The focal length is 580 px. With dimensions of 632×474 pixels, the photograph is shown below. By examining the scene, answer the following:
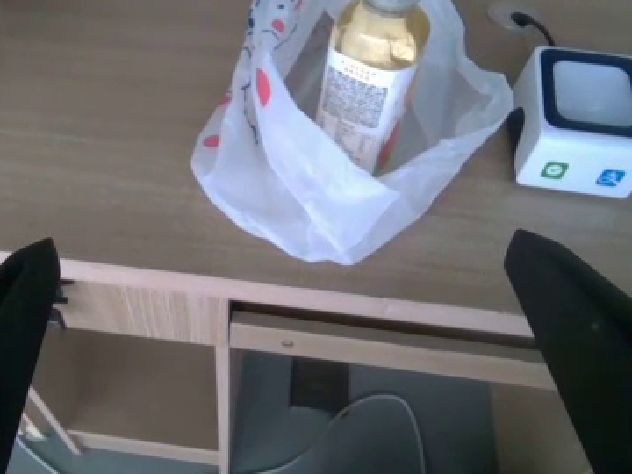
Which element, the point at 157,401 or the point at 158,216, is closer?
the point at 158,216

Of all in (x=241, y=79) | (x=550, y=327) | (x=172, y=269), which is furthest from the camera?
(x=241, y=79)

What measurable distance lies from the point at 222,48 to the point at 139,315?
27.5 centimetres

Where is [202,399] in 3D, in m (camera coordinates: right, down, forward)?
(-0.186, 0.266, 0.923)

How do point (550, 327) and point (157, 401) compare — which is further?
point (157, 401)

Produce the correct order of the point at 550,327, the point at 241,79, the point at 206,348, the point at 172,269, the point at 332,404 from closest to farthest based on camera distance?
the point at 550,327
the point at 172,269
the point at 241,79
the point at 206,348
the point at 332,404

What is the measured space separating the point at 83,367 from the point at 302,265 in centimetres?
62.5

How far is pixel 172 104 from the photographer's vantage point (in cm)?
52.1

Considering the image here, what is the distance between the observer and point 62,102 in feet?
1.656

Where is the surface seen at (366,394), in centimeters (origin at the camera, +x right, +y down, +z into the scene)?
(8.8, 29.3, 109.2)

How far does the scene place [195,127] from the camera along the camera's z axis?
506 millimetres

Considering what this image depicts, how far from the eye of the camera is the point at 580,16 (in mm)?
686

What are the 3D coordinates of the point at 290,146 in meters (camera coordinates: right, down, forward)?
(-0.019, -0.059, 0.392)

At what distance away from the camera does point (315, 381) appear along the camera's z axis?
3.581 ft

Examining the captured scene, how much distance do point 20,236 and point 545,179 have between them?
16.26 inches

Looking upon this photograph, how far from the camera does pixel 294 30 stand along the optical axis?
426 mm

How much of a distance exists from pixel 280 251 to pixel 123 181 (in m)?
0.141

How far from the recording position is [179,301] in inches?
18.49

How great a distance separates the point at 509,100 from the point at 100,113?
0.333 metres

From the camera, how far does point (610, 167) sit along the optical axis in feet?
1.615

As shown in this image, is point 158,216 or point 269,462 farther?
point 269,462

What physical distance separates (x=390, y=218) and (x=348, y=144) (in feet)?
0.218

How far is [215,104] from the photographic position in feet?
1.731
